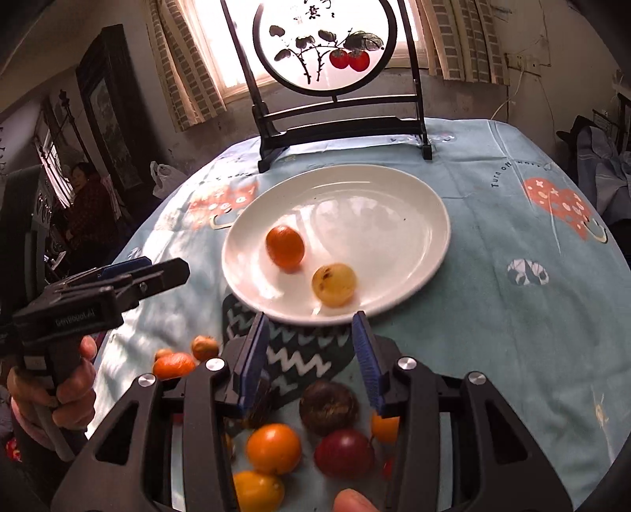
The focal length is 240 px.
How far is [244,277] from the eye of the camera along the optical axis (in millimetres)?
254

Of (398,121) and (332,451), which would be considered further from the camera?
(398,121)

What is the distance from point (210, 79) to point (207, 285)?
114.8 cm

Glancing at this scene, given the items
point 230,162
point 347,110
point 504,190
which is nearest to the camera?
point 504,190

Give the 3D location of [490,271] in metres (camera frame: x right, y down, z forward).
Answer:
(0.175, 0.014, 0.191)

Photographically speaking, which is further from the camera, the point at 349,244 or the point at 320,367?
the point at 349,244

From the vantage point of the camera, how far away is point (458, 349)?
0.158 meters

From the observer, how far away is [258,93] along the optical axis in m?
0.445

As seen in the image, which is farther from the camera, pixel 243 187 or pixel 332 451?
pixel 243 187

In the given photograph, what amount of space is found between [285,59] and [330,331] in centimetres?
52.0

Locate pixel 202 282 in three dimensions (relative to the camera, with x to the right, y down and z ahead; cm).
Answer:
(-14.1, 3.4, 28.9)

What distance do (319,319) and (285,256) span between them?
3.50 inches

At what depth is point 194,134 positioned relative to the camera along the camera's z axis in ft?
4.013

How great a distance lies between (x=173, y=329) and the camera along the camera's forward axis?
24.7 cm

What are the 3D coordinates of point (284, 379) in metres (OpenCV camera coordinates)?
(-0.024, 0.102, 0.184)

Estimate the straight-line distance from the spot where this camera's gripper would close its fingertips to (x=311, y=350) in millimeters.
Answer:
82

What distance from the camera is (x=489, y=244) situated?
20.9 centimetres

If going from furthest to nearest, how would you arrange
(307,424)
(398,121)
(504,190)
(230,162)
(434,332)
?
(230,162)
(398,121)
(504,190)
(434,332)
(307,424)

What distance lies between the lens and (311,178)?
353mm

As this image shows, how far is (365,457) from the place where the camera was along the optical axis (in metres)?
0.102

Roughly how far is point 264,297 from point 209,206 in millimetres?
277

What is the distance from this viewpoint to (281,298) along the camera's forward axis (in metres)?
0.234

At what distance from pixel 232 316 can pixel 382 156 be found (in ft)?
1.244

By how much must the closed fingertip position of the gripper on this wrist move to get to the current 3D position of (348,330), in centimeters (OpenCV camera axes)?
(2.9, 2.6, 6.9)

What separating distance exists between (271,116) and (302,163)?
0.482 feet

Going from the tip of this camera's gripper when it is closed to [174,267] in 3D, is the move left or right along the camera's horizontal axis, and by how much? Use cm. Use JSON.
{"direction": "left", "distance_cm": 9.2}

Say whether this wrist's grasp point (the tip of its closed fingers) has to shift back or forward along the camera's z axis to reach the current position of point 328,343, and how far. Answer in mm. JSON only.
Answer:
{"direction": "forward", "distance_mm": 68}
